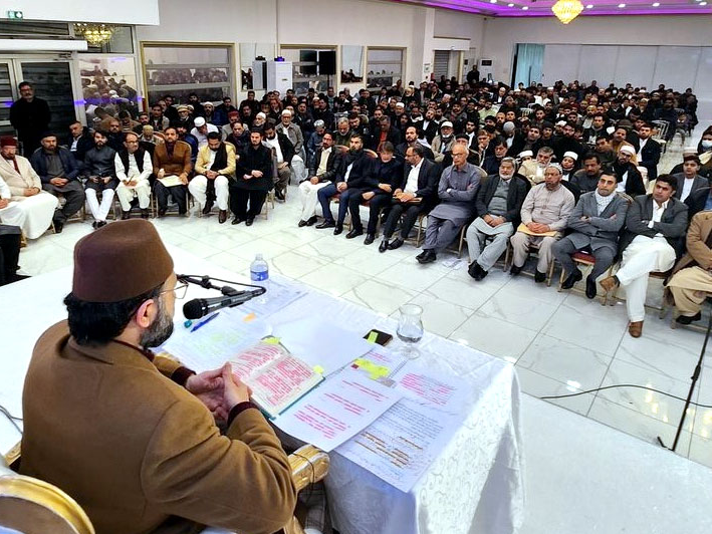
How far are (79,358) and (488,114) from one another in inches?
446

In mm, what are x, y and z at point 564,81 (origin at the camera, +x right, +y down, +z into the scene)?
(7509, -6662, 18544)

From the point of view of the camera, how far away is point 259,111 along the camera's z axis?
30.9ft

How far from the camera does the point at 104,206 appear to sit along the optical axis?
6144 millimetres

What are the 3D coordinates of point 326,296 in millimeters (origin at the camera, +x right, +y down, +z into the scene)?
(-123, 128, 2320)

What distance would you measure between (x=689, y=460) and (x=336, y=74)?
1225 centimetres

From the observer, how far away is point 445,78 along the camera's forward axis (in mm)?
17007

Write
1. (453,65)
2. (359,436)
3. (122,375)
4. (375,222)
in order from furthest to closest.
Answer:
(453,65)
(375,222)
(359,436)
(122,375)

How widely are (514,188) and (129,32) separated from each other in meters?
7.03

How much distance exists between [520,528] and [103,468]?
1652 mm

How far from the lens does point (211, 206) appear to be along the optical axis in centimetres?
680

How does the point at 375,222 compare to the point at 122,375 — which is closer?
the point at 122,375

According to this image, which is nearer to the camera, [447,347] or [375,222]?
[447,347]

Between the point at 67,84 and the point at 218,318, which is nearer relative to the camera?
the point at 218,318

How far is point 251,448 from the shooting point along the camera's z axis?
1.26 m

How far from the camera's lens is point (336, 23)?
41.6ft

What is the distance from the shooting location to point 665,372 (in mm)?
3450

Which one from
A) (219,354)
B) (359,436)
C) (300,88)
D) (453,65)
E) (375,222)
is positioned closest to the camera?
(359,436)

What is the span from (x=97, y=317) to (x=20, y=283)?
2.10 meters

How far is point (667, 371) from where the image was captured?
346cm

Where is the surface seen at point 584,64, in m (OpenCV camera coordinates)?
(7.92, -7.00, 17.79)

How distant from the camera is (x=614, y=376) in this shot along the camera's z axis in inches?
134

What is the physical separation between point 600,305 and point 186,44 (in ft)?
28.5
